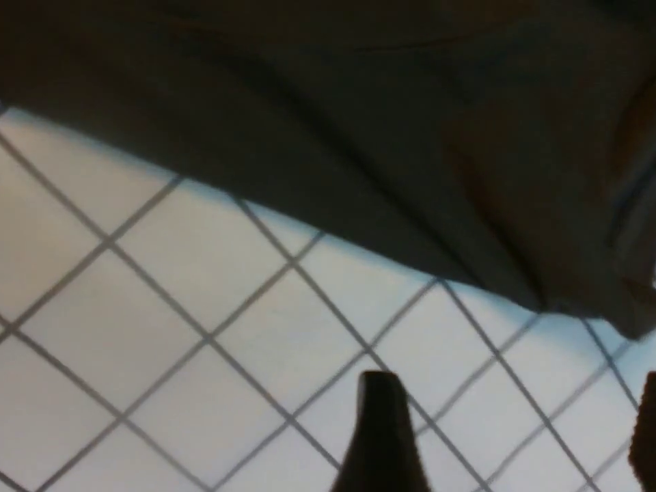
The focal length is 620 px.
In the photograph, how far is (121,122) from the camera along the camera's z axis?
0.625 ft

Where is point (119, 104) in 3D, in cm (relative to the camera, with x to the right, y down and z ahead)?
(-6.4, -4.3, 18.9)

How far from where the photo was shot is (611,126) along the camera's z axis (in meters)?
0.261

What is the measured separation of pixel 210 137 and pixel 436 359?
131 mm

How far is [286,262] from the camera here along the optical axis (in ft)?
0.734

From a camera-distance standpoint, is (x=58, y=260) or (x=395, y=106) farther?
(x=395, y=106)

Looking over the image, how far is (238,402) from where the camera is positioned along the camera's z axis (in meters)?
0.229

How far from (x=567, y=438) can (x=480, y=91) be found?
0.563 ft

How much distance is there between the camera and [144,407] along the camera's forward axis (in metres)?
0.216

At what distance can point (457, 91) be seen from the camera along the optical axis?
0.233 m

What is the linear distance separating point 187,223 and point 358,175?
6.3 cm

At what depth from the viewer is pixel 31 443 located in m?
0.203

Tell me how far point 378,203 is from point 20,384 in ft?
0.448

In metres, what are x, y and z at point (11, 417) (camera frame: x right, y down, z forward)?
(-0.104, 0.056, 0.199)

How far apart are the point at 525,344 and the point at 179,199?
16.4 centimetres

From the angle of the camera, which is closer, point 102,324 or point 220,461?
point 102,324

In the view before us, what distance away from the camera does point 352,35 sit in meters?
0.213

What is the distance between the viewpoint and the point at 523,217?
254 mm

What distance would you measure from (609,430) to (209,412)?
7.90 inches

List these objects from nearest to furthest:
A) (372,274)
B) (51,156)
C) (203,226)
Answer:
(51,156) → (203,226) → (372,274)

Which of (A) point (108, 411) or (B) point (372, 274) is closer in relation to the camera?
(A) point (108, 411)

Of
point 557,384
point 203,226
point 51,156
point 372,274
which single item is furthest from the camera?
point 557,384

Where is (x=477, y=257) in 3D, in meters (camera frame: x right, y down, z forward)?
(0.059, 0.005, 0.249)
